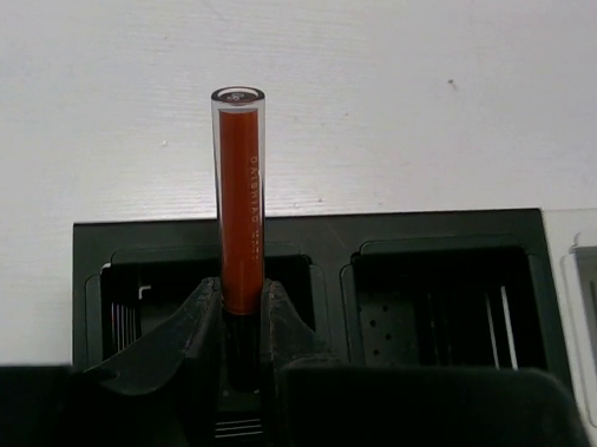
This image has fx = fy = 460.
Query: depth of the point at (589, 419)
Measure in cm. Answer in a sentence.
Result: The range from the camera to the point at (589, 419) is 19 cm.
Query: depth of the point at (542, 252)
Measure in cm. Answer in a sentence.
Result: The range from the camera to the point at (542, 252) is 20 cm.
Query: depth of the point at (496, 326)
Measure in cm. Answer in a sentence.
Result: The range from the camera to the point at (496, 326) is 21 cm.
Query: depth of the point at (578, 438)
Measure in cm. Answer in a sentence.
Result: The range from the camera to the point at (578, 438) is 3 cm.
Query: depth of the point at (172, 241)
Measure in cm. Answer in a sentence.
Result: The range from the camera to the point at (172, 241) is 17 cm.
